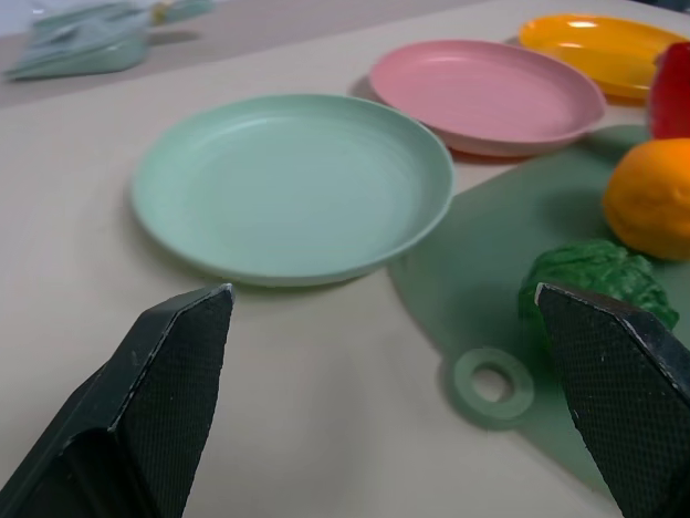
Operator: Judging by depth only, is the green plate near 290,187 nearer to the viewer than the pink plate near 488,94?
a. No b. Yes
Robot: b.
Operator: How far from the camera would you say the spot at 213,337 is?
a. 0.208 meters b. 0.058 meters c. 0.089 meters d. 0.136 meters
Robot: c.
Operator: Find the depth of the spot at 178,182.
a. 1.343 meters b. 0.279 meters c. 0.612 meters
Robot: b.
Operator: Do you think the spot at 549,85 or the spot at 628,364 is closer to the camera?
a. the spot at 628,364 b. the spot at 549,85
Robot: a.
